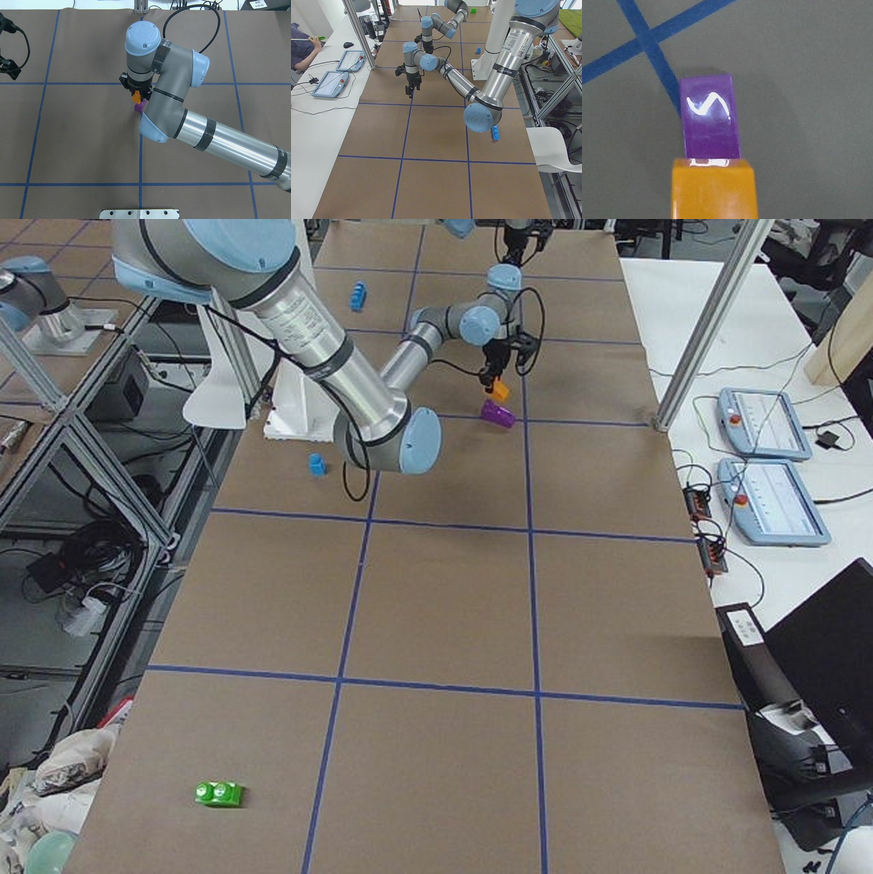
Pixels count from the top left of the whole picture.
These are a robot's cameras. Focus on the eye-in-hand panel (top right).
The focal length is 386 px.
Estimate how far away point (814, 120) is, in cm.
24.4
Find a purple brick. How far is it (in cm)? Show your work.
Position in the image: (708, 115)
Opposite edges: (681, 120), (736, 115)
Apparent span = √((736 − 681)² + (120 − 115)²) = 55 px
True span ≈ 3.1 cm
Depth = focal length × true span ÷ apparent span = 386 × 3.1 ÷ 55 = 21.8 cm
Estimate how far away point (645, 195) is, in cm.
25.3
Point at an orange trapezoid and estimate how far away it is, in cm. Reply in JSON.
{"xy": [713, 214], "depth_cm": 14.7}
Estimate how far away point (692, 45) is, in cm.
24.7
